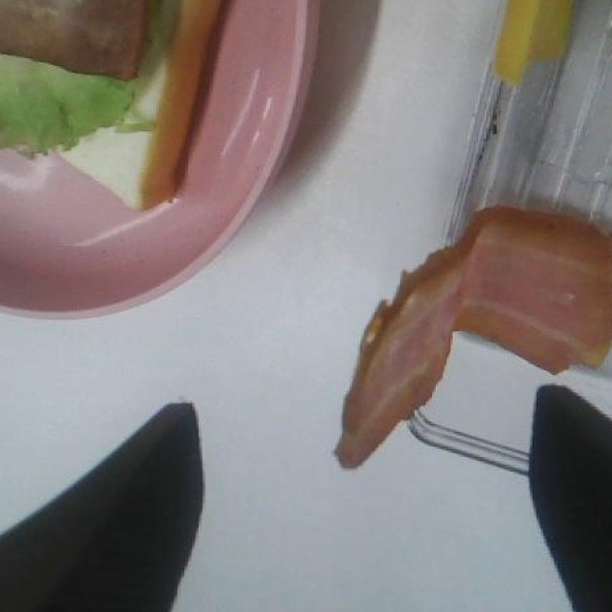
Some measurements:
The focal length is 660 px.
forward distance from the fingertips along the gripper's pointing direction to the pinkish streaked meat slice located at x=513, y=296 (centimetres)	8
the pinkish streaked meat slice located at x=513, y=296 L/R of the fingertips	right
